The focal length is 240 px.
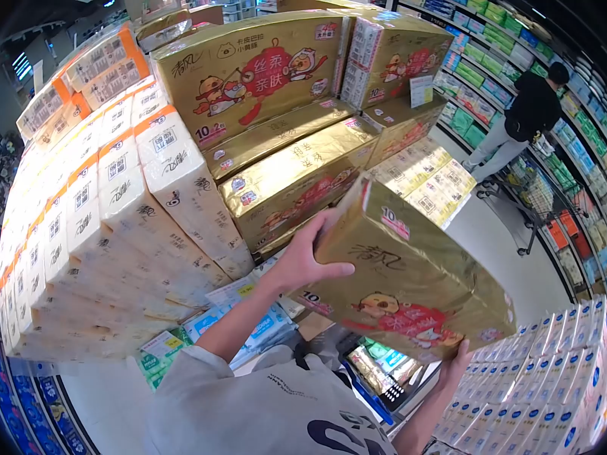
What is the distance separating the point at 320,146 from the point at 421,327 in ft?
1.443

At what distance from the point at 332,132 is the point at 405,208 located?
1.087 ft

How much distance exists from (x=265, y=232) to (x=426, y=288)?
0.421 m

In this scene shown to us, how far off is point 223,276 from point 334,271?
1.470ft

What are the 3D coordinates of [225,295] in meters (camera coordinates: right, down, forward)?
(-0.233, 0.201, 0.652)

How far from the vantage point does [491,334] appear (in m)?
0.299

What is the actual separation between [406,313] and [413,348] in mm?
150

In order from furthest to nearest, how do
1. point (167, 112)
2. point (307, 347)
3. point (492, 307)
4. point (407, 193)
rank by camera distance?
point (307, 347)
point (407, 193)
point (167, 112)
point (492, 307)

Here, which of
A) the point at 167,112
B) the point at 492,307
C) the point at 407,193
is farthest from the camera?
the point at 407,193

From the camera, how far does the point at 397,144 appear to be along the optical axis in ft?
2.344

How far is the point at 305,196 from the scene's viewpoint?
0.584m

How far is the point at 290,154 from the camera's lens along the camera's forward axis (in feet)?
1.666

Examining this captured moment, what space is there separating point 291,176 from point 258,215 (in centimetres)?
10.6

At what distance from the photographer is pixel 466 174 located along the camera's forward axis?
2.499ft

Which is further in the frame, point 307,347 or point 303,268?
point 307,347

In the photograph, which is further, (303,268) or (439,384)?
(439,384)

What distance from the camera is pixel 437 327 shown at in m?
0.345

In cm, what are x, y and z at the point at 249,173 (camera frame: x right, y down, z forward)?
(-11.4, -11.5, 48.1)

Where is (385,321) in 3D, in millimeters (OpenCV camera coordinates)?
(149, 169, 382)

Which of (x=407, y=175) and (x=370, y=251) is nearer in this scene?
(x=370, y=251)

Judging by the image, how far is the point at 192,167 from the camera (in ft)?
0.929

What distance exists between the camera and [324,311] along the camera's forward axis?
0.423 metres

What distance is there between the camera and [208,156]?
506 mm
